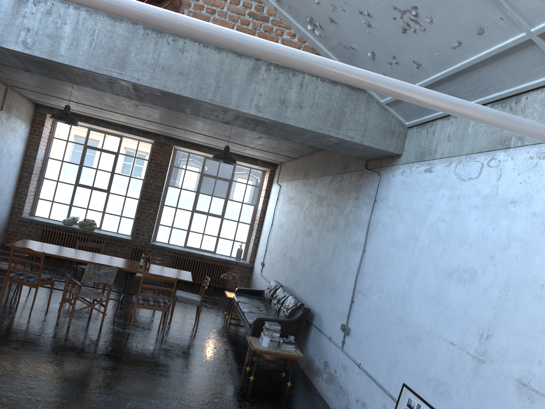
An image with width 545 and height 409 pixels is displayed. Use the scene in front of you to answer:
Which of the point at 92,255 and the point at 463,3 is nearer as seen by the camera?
the point at 463,3

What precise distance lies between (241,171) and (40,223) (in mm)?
5869

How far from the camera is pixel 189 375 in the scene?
248 inches

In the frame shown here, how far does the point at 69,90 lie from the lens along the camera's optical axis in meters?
9.50

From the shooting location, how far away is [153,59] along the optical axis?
5310 millimetres

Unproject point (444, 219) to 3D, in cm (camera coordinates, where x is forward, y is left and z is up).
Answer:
(466, -170, -14)

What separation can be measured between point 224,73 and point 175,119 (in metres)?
4.91

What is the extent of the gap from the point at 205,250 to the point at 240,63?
31.7 ft

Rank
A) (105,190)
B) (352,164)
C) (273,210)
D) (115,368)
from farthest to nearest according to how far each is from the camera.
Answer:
(105,190), (273,210), (352,164), (115,368)

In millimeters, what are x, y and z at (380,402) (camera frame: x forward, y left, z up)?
(5060, -1156, -2126)

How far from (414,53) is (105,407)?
4708 millimetres

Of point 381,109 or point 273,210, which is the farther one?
point 273,210

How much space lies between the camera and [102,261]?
8282 millimetres

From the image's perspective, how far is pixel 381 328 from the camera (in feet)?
17.8

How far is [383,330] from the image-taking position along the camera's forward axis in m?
5.35

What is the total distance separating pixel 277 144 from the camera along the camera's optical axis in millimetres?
10361

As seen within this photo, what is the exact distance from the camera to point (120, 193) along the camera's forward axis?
1401cm

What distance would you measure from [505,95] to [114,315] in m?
6.84

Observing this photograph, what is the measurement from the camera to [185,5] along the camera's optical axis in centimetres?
547

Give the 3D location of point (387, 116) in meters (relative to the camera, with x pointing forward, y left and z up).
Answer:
(5.86, -1.42, 1.09)

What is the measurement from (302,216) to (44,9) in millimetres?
6175

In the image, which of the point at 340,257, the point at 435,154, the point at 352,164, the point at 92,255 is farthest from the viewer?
the point at 92,255

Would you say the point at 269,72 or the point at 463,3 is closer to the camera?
the point at 463,3
